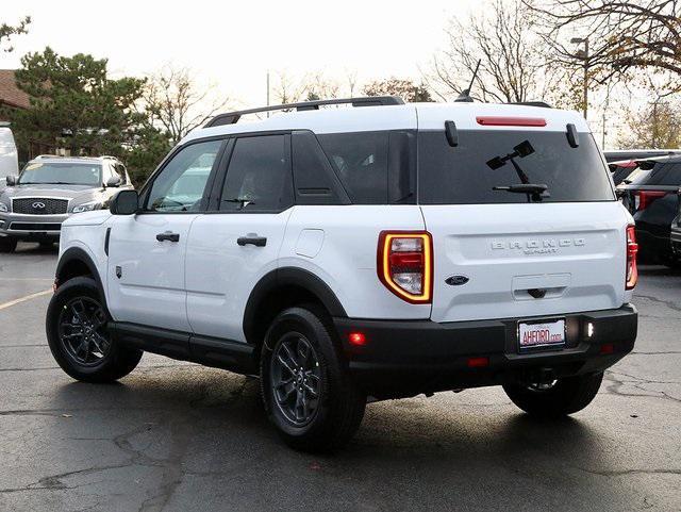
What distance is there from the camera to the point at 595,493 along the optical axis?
4938 millimetres

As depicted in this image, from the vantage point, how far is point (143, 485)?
16.6ft

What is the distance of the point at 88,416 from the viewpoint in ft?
21.6

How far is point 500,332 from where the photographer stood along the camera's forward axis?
17.1ft

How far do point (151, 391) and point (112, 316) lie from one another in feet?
2.00

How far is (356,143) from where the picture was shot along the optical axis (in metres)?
5.53

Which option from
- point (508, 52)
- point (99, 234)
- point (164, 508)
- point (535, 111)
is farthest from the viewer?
point (508, 52)

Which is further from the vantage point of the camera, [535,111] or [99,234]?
[99,234]

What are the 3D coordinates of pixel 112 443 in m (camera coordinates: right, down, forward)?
(-1.28, 1.05, 5.89)

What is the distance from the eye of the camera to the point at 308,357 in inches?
222

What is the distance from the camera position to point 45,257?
1928cm

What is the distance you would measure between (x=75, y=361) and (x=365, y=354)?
323 centimetres

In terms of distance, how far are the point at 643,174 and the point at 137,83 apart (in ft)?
115

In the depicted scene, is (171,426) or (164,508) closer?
(164,508)

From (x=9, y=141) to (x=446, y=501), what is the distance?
22461mm

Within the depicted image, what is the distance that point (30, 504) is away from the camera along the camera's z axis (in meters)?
4.77

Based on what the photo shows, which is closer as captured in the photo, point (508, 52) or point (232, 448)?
point (232, 448)

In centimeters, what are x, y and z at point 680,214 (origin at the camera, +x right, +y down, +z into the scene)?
(443, -54, 1366)

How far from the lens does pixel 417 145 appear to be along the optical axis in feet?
17.4

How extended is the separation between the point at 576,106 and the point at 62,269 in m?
22.5

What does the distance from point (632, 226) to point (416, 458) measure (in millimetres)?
1745

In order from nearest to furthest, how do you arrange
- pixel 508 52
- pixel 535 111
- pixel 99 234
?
pixel 535 111 → pixel 99 234 → pixel 508 52

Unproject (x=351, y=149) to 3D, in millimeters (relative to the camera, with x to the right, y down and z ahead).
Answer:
(59, -564, 5551)
